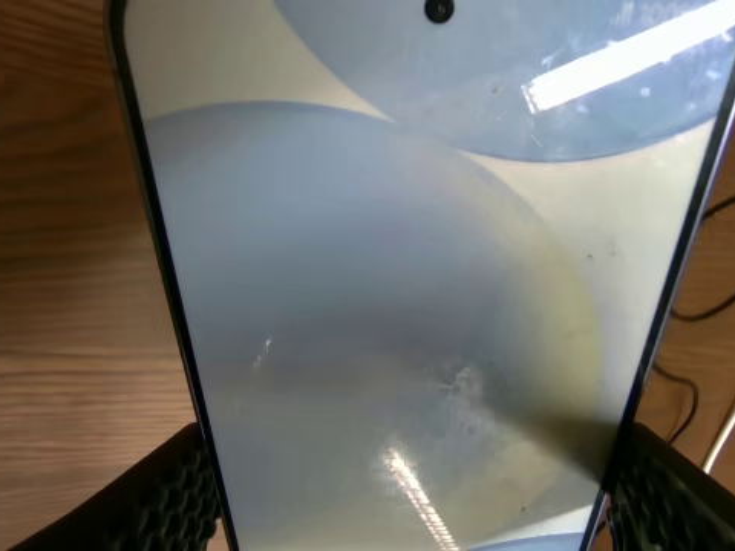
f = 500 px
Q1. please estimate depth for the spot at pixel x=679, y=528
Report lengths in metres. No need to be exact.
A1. around 0.07m

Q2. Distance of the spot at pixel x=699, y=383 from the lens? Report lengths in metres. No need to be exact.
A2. around 0.49m

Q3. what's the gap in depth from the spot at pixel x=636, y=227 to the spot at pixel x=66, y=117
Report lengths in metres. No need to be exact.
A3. around 0.14m

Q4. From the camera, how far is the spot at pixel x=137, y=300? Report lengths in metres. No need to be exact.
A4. around 0.25m

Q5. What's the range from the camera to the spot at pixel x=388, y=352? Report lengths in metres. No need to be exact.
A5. around 0.08m

